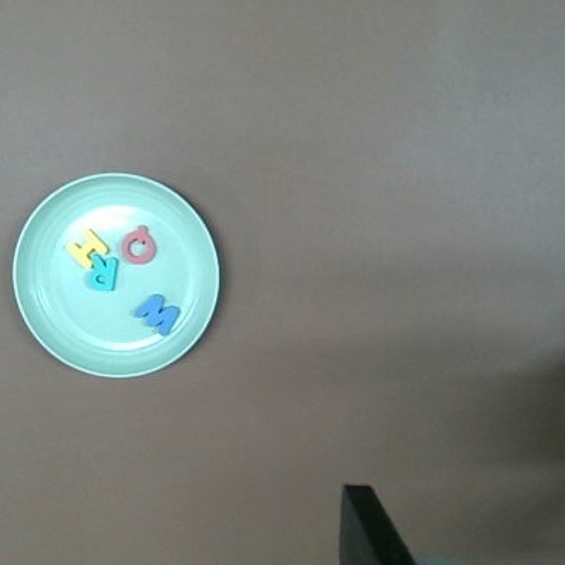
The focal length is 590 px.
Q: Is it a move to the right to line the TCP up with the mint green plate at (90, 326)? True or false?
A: False
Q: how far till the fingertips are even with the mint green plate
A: Around 43.5 cm
